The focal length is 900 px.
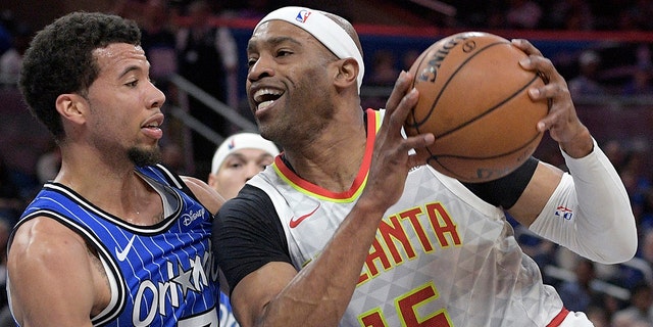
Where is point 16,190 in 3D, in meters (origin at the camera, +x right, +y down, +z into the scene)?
(-2.72, 0.24, 7.94)

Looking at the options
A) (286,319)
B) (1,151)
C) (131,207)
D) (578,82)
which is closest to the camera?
(286,319)

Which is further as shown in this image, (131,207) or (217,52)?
(217,52)

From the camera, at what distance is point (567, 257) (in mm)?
8727

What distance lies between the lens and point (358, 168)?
11.0 feet

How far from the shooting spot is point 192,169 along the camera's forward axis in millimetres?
8625

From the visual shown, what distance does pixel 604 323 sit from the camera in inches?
313

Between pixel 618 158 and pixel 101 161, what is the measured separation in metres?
7.37

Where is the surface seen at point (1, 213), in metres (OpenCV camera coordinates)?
(-2.69, 0.41, 7.49)

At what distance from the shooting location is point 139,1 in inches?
392

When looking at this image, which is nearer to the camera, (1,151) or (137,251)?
(137,251)

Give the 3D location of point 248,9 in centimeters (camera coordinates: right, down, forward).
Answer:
(-104, -204, 1203)

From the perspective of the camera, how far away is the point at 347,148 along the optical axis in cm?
338

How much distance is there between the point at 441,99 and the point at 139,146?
1184mm

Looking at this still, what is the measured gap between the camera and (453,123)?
253 centimetres

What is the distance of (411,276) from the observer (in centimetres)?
307

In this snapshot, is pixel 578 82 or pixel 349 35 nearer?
pixel 349 35

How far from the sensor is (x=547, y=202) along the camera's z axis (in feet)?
10.2

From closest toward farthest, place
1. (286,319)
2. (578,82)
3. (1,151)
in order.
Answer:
1. (286,319)
2. (1,151)
3. (578,82)

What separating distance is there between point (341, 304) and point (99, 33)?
1.33m

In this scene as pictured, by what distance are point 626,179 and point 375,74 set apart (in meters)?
3.03

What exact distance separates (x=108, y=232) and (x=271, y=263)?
1.86 feet

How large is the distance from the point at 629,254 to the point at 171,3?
8149 mm
